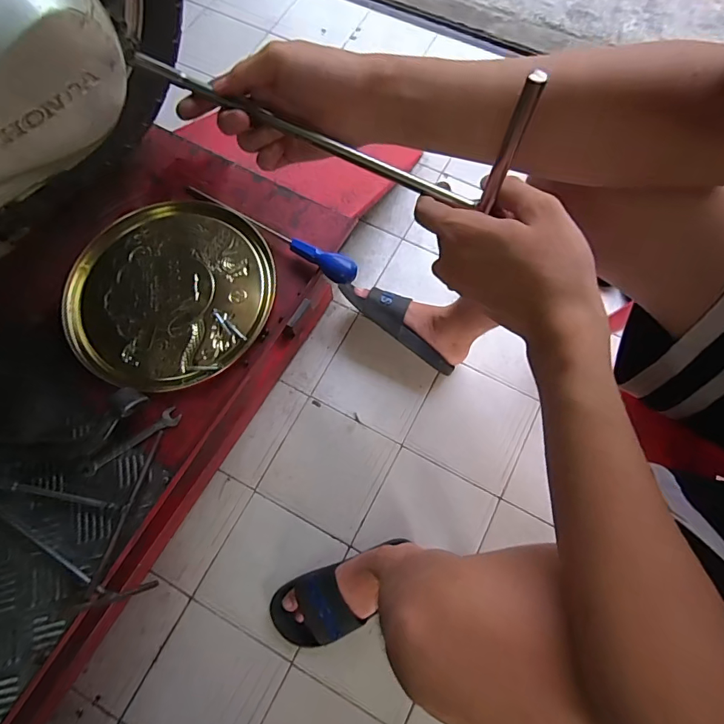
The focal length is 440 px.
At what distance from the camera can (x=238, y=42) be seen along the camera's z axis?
116.3 centimetres

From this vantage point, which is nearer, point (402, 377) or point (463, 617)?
point (463, 617)

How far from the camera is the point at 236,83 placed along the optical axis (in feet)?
1.073

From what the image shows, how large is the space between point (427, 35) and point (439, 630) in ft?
4.516

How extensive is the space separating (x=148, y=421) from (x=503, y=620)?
16.84 inches

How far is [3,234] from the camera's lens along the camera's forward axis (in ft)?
1.326

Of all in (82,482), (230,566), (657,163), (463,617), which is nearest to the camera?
(463,617)

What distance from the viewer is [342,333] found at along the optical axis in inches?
35.28

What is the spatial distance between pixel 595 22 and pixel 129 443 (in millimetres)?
1564

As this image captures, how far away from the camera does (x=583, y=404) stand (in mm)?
241

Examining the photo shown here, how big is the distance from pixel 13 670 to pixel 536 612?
516 mm

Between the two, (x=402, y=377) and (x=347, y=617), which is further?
(x=402, y=377)

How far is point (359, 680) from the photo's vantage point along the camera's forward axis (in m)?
0.714

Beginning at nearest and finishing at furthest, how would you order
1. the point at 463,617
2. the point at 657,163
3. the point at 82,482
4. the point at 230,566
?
1. the point at 463,617
2. the point at 657,163
3. the point at 82,482
4. the point at 230,566

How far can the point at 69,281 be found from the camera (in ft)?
1.897

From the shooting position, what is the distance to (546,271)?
0.837 ft

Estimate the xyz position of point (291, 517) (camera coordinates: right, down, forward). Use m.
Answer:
(-0.127, 0.280, 0.794)

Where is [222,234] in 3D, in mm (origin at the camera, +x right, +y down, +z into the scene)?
(-187, -171, 592)

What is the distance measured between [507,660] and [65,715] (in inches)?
32.34

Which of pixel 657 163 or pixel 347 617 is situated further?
pixel 347 617

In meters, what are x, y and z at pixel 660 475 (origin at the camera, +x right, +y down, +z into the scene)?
(0.267, 0.102, 0.395)

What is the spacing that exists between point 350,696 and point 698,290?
0.749m

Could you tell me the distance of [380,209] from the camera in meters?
0.968
